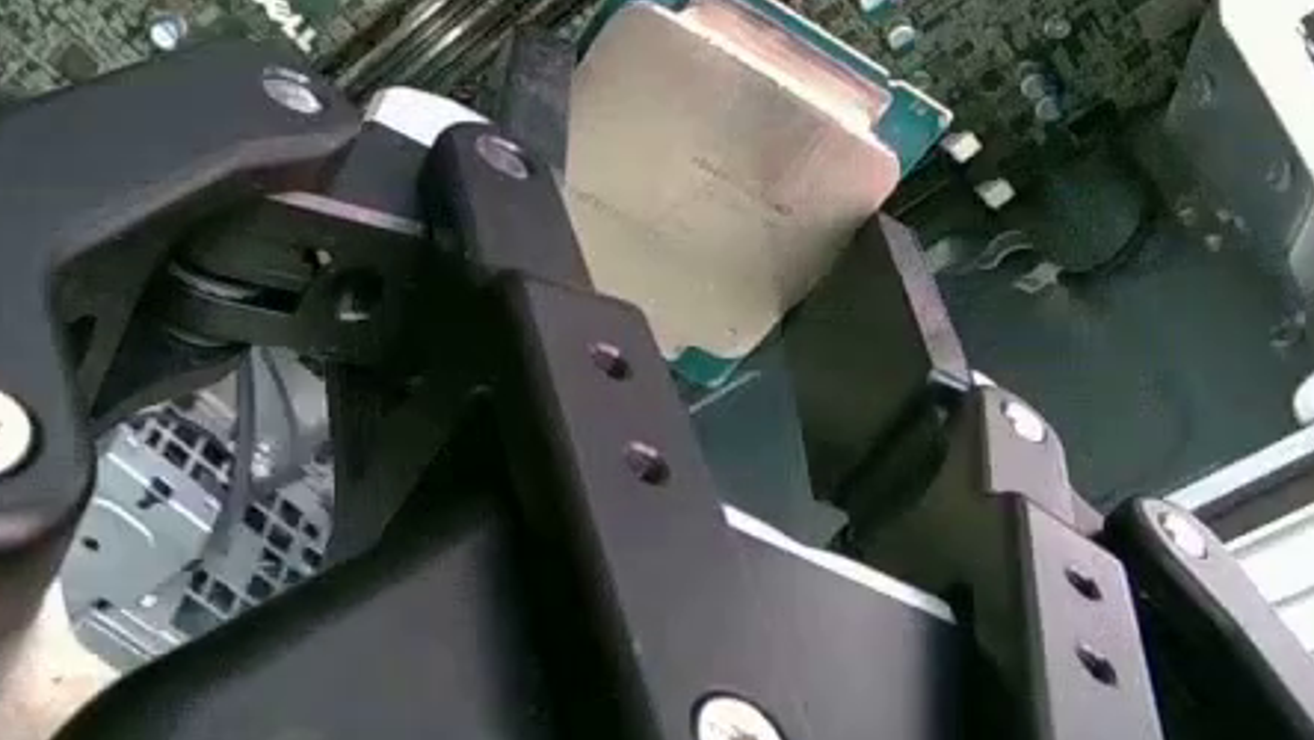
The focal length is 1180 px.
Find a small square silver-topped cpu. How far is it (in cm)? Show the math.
Pixel: (723, 173)
Edge pixels: (580, 41), (832, 255)
Span in the image = √((832 − 580)² + (255 − 41)²) = 331 px
Actual span ≈ 4.3 cm
Distance = focal length × actual span / span in the image = 1180 × 4.3 / 331 = 15.3 cm
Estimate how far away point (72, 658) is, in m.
0.07
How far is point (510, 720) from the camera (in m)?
0.07
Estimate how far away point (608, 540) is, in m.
0.07
